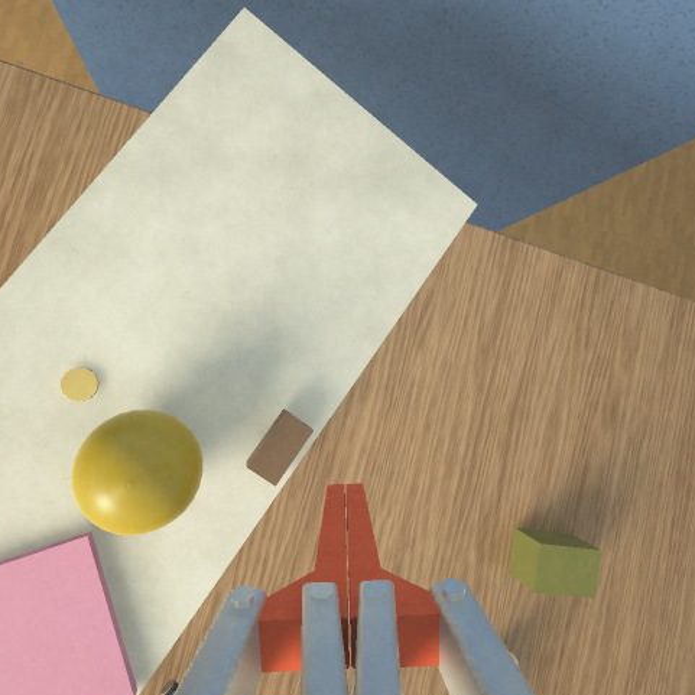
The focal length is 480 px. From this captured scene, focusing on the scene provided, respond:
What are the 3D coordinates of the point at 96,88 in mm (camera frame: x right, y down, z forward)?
(-506, -522, 963)

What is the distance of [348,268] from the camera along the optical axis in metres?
0.333

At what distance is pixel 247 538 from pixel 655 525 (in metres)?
0.315

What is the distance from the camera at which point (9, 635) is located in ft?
0.910

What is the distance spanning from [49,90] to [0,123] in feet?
0.115

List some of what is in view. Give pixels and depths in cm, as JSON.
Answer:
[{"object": "ball", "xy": [137, 471], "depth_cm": 24.0}, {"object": "block", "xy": [279, 447], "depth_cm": 30.3}, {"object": "coin", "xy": [80, 385], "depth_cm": 29.3}, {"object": "tile", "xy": [31, 645], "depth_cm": 28.0}]

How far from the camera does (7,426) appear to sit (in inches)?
11.24

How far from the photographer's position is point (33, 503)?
288mm

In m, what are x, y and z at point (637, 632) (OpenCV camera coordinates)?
(0.225, 0.220, 0.381)

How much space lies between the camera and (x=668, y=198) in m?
1.273

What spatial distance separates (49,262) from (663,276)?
1408 mm

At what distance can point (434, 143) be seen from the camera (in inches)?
32.63

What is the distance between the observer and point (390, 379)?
0.339 meters

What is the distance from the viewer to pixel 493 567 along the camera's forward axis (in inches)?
13.96

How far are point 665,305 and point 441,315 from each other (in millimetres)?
195
